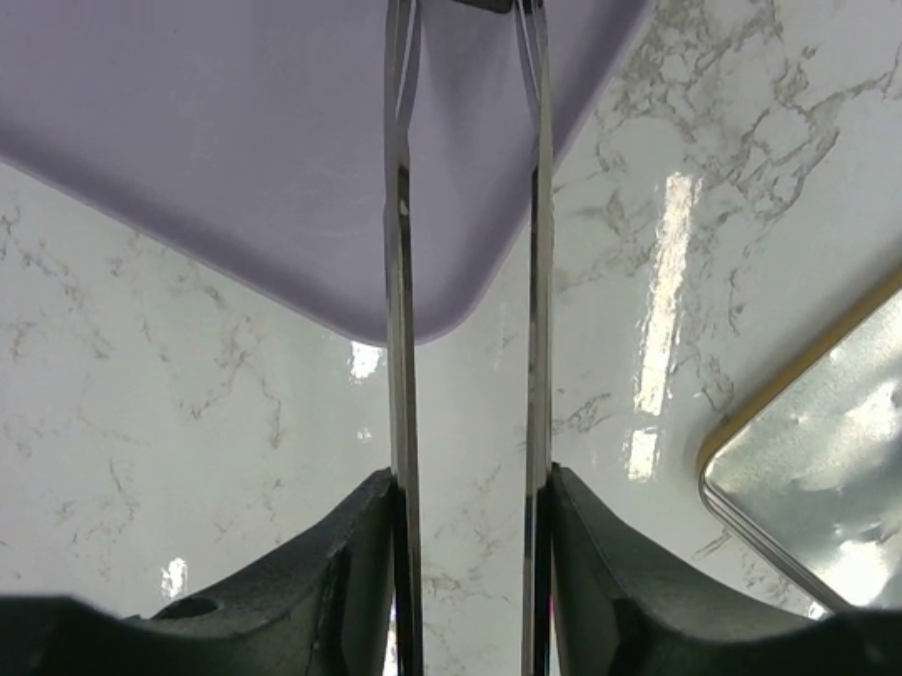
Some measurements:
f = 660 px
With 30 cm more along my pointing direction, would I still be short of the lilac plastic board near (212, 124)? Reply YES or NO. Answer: NO
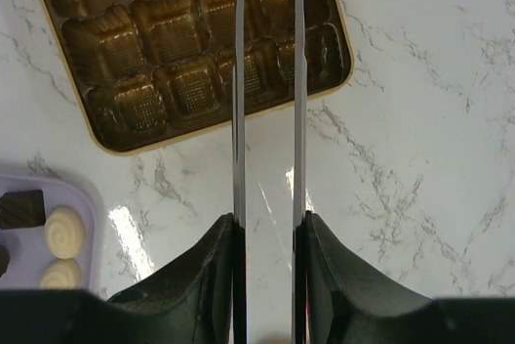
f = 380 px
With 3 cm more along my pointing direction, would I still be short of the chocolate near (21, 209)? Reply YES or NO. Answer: YES
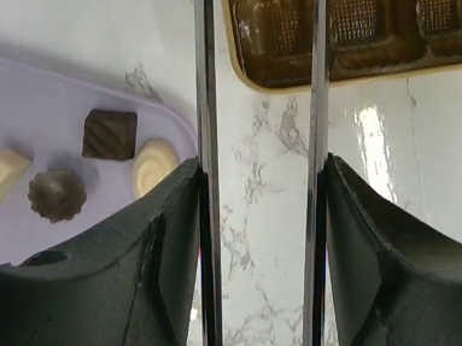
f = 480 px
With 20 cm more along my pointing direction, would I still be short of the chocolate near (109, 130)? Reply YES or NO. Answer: NO
